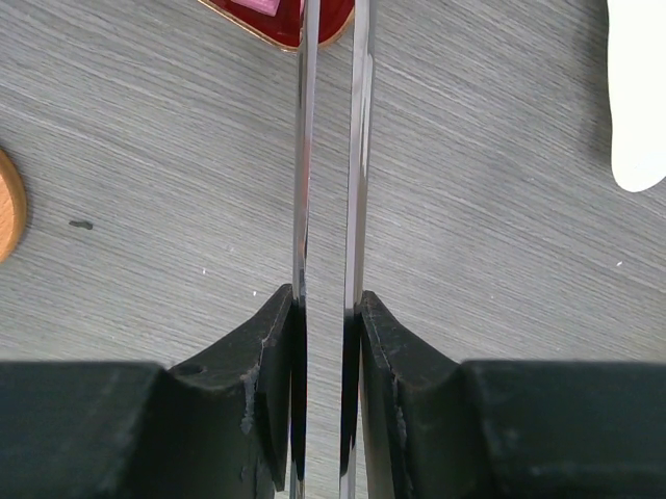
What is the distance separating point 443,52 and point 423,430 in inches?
9.04

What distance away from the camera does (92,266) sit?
0.820ft

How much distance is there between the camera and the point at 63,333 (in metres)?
0.261

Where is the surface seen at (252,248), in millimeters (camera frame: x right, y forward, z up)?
(-51, 255, 0)

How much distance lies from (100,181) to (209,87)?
0.084 meters

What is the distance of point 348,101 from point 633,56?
160 mm

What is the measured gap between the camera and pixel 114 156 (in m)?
0.232

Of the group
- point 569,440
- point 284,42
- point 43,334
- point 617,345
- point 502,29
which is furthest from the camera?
point 617,345

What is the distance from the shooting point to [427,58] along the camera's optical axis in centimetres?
23.0

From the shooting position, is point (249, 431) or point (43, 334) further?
point (43, 334)

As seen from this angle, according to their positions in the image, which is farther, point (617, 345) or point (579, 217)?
point (617, 345)

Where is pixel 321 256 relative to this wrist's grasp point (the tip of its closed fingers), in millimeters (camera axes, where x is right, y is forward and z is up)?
(-6, 110, 13)

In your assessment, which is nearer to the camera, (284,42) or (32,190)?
(284,42)

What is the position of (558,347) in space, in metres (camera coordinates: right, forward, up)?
(0.163, 0.295, -0.072)

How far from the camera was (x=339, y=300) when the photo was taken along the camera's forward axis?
0.270 m

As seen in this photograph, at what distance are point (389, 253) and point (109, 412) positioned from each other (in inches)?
9.34

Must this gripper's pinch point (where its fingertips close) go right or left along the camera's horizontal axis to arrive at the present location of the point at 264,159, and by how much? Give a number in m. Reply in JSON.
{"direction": "left", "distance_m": 0.038}

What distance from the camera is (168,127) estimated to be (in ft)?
0.755

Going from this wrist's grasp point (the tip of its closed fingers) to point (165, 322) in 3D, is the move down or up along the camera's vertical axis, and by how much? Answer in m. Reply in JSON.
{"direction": "down", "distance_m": 0.030}

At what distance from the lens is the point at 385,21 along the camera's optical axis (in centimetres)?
22.3

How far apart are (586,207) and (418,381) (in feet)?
0.831

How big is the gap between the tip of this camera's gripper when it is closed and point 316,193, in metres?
0.112

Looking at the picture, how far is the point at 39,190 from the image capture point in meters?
0.234

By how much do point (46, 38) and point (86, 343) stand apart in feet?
0.593

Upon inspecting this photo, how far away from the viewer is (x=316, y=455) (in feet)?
1.003

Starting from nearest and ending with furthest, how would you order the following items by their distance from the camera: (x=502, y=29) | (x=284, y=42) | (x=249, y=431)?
1. (x=249, y=431)
2. (x=284, y=42)
3. (x=502, y=29)

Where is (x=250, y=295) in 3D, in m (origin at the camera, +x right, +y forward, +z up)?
(-0.055, 0.264, -0.030)
